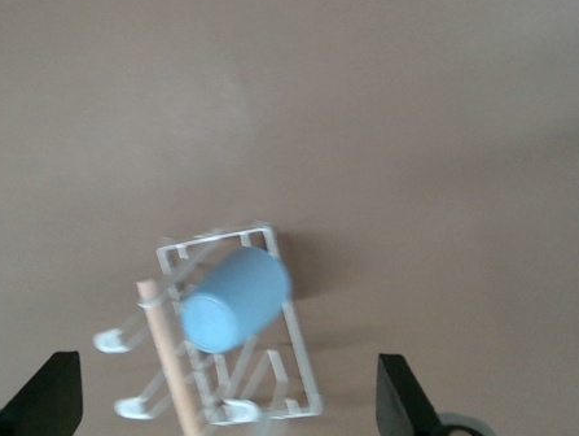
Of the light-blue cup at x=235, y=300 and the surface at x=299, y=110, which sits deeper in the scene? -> surface at x=299, y=110
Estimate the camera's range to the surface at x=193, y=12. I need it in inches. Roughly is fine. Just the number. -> 20
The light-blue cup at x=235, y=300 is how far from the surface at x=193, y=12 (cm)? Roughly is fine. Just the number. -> 30
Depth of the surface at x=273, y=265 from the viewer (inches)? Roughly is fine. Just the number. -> 19
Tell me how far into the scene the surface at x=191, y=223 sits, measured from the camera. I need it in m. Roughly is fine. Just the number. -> 0.57
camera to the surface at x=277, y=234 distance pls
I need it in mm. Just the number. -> 551
